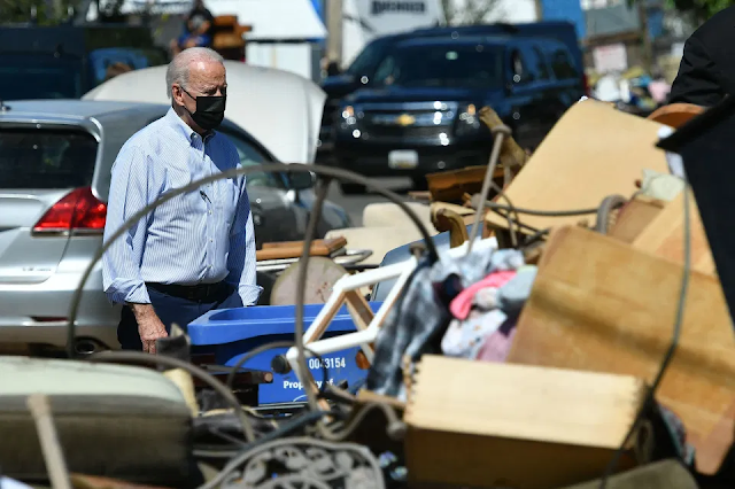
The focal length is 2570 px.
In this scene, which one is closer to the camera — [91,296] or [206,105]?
[206,105]

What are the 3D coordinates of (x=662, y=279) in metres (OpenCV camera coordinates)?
(0.64, 0.08, 5.54)

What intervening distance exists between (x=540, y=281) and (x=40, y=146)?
807 cm

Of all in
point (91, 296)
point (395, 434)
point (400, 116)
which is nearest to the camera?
point (395, 434)

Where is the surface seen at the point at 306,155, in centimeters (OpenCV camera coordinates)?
(-49, -71, 2056)

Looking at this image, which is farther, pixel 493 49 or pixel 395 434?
pixel 493 49

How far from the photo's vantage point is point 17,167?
13492mm

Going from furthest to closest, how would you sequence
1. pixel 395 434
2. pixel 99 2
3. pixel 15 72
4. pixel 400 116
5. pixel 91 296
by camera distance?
pixel 99 2 → pixel 400 116 → pixel 15 72 → pixel 91 296 → pixel 395 434

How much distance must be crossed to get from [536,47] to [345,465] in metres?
30.7

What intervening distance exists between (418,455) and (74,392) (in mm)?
805

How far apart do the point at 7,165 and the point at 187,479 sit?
25.9 ft

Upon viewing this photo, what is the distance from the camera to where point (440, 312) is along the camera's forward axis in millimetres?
6082

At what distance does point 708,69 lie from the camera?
1044 centimetres

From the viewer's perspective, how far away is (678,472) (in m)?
5.36

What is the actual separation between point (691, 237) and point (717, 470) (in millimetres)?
565

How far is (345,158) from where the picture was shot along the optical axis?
3503cm

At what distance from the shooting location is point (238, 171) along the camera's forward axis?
6.08 m

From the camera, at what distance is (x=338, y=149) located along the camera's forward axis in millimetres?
35187

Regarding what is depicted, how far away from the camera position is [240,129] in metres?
16.4

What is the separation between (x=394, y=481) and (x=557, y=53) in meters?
32.8

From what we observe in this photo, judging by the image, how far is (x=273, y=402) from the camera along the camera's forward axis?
332 inches

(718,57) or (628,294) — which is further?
(718,57)

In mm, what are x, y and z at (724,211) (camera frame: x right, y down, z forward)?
(776, -71, 5594)
